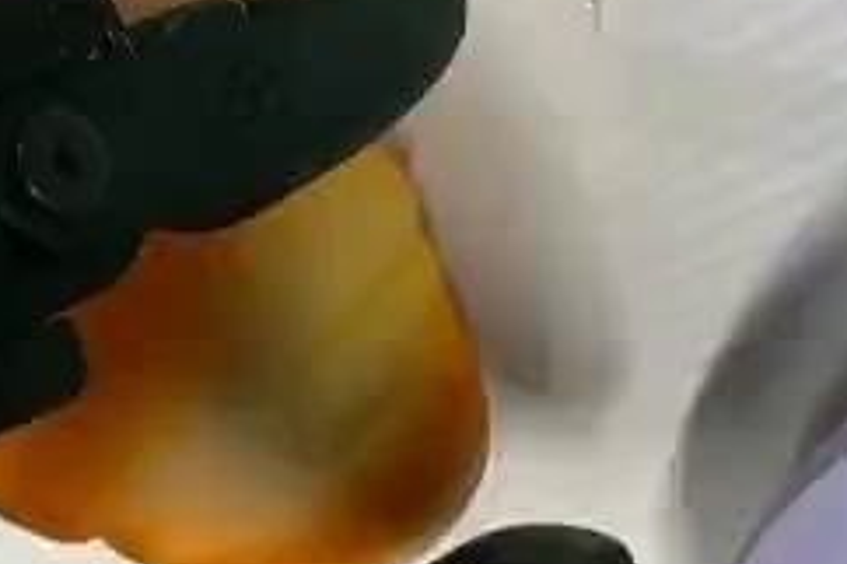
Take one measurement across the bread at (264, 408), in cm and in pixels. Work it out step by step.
Actual span ≈ 5.9 cm
Edge pixels: (10, 521), (462, 322)
Apparent span = sqrt((462 - 10)^2 + (521 - 322)^2) = 494 px
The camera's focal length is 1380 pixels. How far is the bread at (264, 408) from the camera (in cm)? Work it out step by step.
Depth = focal length * actual span / apparent span = 1380 * 5.9 / 494 = 16.5 cm
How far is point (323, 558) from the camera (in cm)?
16.5
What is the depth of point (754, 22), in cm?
14.0
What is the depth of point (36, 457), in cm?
15.1
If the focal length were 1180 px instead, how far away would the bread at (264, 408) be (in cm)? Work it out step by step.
Depth = focal length * actual span / apparent span = 1180 * 5.9 / 494 = 14.1 cm
